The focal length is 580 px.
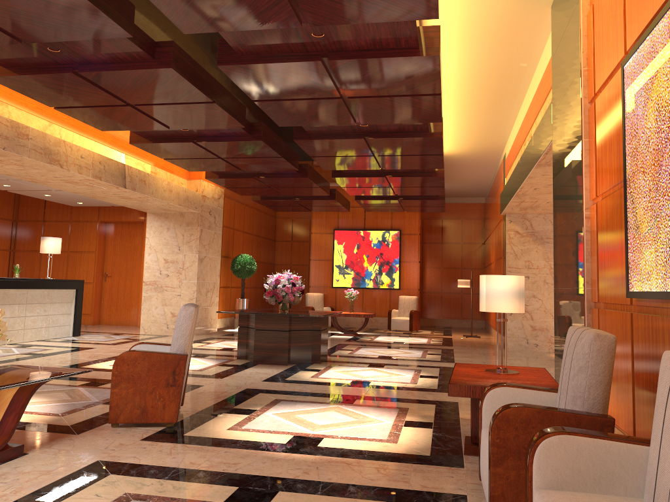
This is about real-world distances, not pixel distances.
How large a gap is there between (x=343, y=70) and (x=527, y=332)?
7.74 metres

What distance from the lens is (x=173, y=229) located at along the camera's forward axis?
517 inches

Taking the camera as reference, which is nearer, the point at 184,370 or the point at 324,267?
the point at 184,370

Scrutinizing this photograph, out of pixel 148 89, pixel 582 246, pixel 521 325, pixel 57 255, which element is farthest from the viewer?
pixel 57 255

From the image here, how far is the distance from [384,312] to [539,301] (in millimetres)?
5934

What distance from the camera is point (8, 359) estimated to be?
8.14m

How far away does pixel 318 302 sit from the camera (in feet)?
54.4

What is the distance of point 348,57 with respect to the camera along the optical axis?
546 centimetres

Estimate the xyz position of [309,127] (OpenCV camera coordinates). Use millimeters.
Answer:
(-354, -1417, 8151)

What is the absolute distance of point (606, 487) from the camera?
2265mm

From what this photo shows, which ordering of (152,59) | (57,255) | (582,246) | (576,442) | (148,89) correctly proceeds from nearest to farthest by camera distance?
(576,442), (582,246), (152,59), (148,89), (57,255)

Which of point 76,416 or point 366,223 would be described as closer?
point 76,416

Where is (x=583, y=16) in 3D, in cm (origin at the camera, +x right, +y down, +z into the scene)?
(205, -175, 479)

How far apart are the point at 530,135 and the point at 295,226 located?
12.3 meters

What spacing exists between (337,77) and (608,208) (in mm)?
3004

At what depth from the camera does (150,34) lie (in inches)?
280

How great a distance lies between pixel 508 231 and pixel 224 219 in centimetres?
737

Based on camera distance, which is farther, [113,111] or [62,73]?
[113,111]

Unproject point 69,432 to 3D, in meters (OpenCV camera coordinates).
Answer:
(-2.00, 1.54, 4.36)

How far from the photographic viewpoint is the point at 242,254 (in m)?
15.2

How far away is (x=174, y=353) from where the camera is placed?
4646 mm

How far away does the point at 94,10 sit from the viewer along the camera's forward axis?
461 centimetres

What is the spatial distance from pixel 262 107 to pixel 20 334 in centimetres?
665
